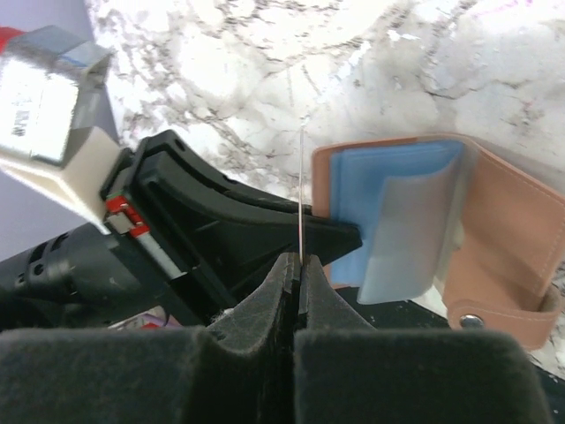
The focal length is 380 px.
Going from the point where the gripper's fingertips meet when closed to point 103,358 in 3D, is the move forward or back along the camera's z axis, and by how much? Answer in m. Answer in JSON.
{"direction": "back", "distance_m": 0.115}

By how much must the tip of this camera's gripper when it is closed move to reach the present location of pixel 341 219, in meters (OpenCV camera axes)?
(0.025, -0.016, 0.066)

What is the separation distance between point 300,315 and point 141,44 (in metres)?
0.450

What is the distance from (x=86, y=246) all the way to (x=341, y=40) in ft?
0.623

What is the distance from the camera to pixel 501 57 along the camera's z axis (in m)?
0.176

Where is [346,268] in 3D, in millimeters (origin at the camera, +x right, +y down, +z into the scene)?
(40, 34, 233)

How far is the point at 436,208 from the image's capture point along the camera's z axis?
212mm

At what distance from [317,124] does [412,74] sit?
3.42 inches

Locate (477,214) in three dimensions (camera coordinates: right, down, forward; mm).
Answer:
(104, 1, 196)

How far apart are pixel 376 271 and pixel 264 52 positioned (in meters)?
0.189

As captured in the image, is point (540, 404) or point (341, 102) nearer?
point (540, 404)

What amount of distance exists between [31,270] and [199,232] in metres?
0.086

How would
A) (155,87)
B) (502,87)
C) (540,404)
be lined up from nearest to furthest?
(540,404), (502,87), (155,87)

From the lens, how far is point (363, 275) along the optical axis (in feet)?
0.767

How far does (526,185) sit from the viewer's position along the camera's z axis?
0.523ft

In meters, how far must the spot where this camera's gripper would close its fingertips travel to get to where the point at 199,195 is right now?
0.063

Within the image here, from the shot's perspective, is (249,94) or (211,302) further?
(249,94)

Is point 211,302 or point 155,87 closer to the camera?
point 211,302

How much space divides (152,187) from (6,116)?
0.054m

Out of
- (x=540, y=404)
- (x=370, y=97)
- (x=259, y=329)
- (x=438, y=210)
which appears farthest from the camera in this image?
(x=370, y=97)

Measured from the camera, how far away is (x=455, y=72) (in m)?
0.195

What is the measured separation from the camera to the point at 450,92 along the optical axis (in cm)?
20.1

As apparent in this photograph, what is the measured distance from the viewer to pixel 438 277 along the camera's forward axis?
241 mm

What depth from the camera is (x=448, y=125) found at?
208mm

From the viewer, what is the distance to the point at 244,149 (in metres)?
0.367

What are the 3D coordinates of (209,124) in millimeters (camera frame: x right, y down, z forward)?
(-73, -89, 399)

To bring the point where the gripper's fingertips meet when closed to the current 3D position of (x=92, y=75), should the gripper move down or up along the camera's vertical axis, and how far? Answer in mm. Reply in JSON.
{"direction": "up", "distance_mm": 70}
